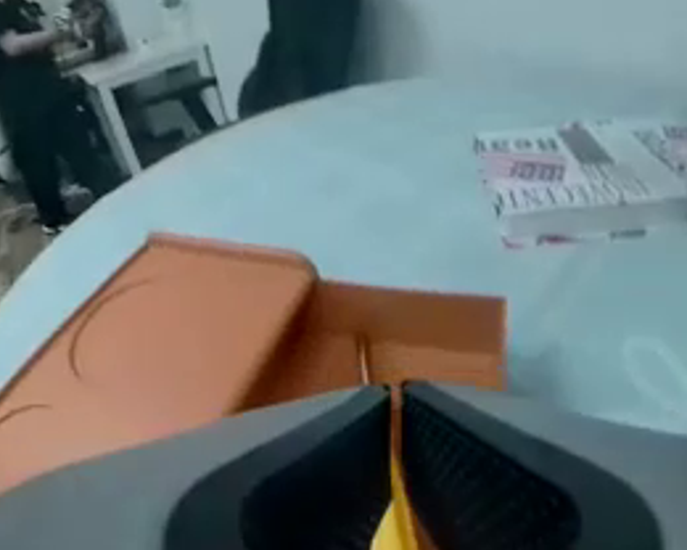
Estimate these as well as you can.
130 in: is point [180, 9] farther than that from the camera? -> no
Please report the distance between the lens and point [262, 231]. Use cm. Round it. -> 40 cm
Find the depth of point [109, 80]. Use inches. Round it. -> 59 in
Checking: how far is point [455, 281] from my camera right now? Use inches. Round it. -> 12 in
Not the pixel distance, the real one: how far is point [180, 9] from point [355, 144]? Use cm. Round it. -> 183 cm
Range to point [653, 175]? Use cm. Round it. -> 30 cm
